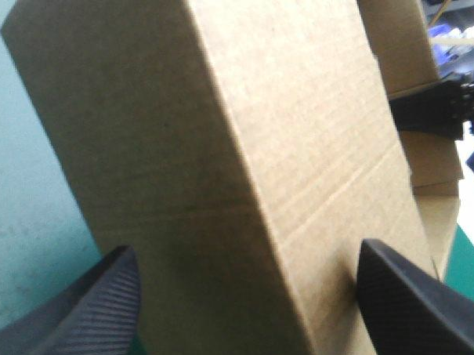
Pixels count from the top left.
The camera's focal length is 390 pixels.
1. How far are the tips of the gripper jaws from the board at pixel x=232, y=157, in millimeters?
45 mm in a straight line.
